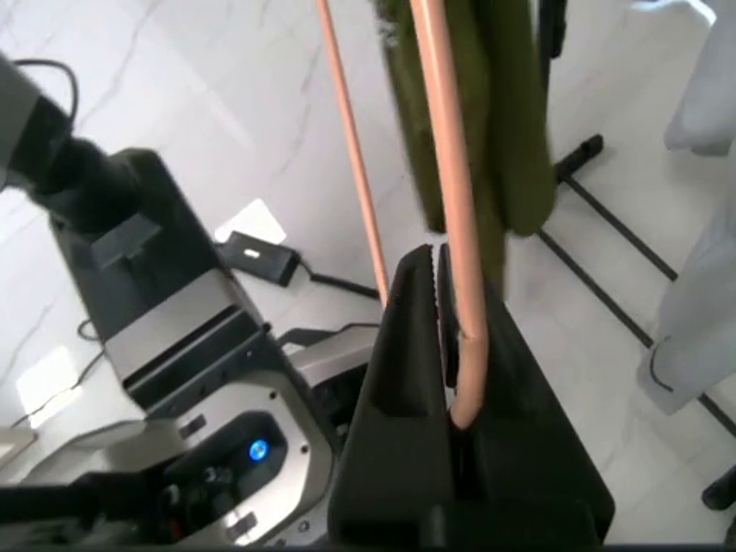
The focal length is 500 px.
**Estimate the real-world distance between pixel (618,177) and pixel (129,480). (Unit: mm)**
I get 1153 mm.

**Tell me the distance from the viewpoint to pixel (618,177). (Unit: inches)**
I'd say 44.9 in.

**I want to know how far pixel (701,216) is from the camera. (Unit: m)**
I'd say 1.059 m.

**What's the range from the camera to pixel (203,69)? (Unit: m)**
The camera is 1.621 m from pixel (203,69).

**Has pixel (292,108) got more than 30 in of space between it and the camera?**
yep

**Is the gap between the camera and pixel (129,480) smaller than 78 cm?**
yep

